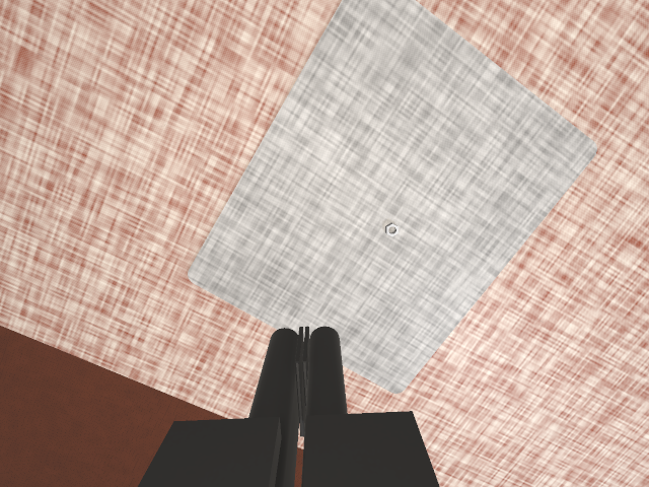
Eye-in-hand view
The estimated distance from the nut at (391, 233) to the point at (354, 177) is 7.4 cm.
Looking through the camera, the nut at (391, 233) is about 36.8 cm away.
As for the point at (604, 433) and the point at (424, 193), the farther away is the point at (604, 433).
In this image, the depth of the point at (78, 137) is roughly 34.3 cm.
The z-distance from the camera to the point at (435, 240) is 37.7 cm.
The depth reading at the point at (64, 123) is 33.9 cm.
